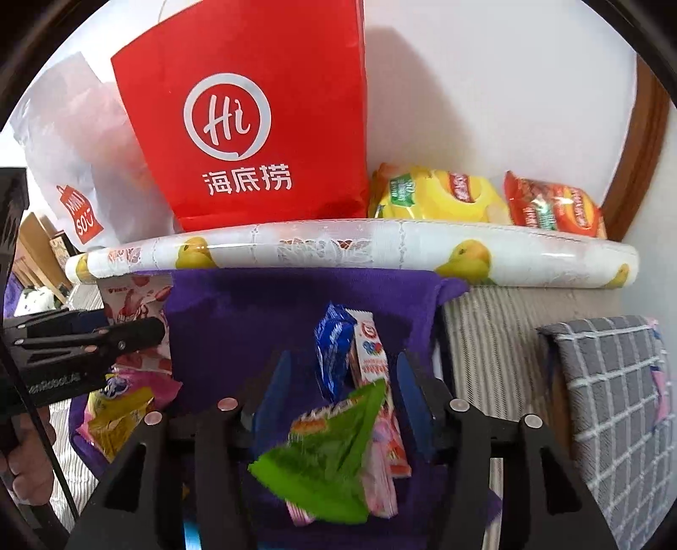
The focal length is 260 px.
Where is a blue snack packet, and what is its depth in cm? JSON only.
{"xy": [334, 333], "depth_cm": 15.6}
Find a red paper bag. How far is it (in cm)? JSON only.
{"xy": [243, 98], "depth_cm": 15.1}
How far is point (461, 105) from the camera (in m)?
0.242
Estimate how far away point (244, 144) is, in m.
0.185
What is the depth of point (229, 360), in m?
0.204
